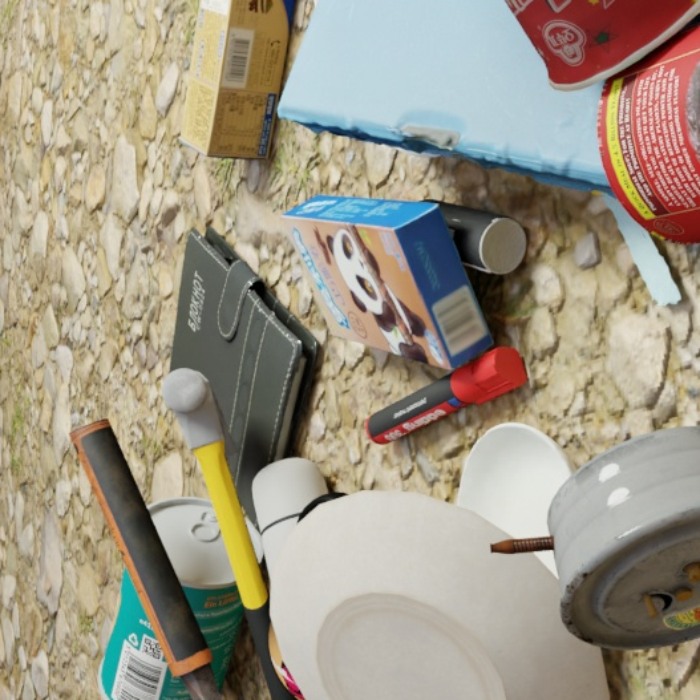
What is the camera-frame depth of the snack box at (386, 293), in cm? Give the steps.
Edge pixels: (358, 197), (437, 368)
Physical size across the line of sight ≈ 11.0 cm
Apparent size = √((437 - 358)² + (368 - 197)²) = 188 px
Focal length ≈ 1220 px
Depth = focal length · physical size / apparent size = 1220 · 11.0 / 188 = 71.4 cm
